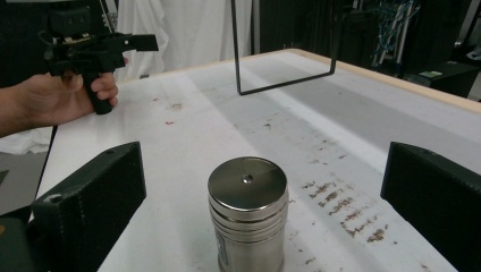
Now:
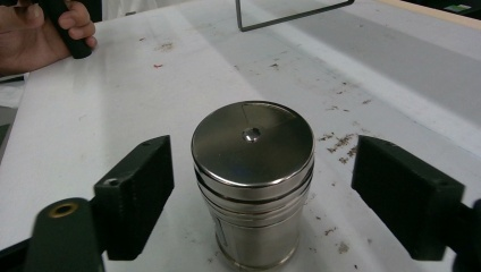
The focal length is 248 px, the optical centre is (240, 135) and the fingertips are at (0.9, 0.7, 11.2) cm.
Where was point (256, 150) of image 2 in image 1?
[250, 188]
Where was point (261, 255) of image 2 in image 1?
[254, 269]
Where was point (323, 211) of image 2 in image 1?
[305, 245]
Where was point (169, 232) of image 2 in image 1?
[179, 261]
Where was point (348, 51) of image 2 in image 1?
[328, 114]
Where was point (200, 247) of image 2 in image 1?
out of view
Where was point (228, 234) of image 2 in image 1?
[229, 251]
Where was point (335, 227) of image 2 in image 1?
[314, 257]
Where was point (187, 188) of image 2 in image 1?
[195, 225]
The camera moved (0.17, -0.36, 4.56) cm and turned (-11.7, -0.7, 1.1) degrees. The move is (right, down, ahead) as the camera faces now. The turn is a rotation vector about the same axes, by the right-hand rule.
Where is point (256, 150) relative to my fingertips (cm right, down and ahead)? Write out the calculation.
Match in image 1: (250, 188)
Lens distortion: small, but the point shifts too little to triangulate reliably
Estimated depth ≈ 7.6 cm
Right of the camera = (x - centre x) · depth / focal length = (256 - 240) · 7.6 / 248 = 0.5 cm
Down from the camera = (y - centre y) · depth / focal length = (150 - 135) · 7.6 / 248 = 0.5 cm
From the fingertips = (right, down, depth) - fingertips = (0.5, 0.5, 7.6) - (0.9, 0.7, 11.2) = (-0.4, -0.2, -3.6) cm
Between the fingers? maybe
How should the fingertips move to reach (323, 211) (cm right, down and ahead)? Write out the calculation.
Match in image 1: (305, 245)
Lens distortion: small
Without the rotation = (305, 245) rotated by (11.7, 0.7, -1.1) degrees = (305, 188)
Shift in y = 188 - 211 = -23 px
Pixels from centre = 188 - 135 = 53 px
Depth = (focal length · move down - pixels from centre · move ahead) / shift = (248 · (-0.36) - 53 · 4.56) / (-23) = (-89.28 - 241.68) / (-23) = -330.96 / (-23) = 14.4 cm
Right of the camera = (x - centre x) · depth / focal length = (323 - 240) · 14.4 / 248 = 4.8 cm
Down from the camera = (y - centre y) · depth / focal length = (211 - 135) · 14.4 / 248 = 4.4 cm
From the fingertips = (right, down, depth) - fingertips = (4.8, 4.4, 14.4) - (0.9, 0.7, 11.2) = (3.9, 3.7, 3.2) cm
Between the fingers? no
